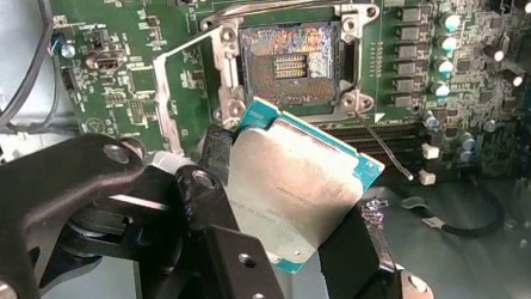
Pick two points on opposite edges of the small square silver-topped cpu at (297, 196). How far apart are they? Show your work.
Physical span ≈ 4.0 cm
Edge pixels: (229, 159), (341, 221)
Apparent span = √((341 - 229)² + (221 - 159)²) = 128 px
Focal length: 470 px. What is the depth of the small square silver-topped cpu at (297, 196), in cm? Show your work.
Distance = focal length × physical span / apparent span = 470 × 4.0 / 128 = 14.7 cm
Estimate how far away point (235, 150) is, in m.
0.14
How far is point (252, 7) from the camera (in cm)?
26.7
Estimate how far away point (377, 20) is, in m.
0.27
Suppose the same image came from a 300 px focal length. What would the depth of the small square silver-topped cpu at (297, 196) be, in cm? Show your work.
Distance = focal length × physical span / apparent span = 300 × 4.0 / 128 = 9.4 cm
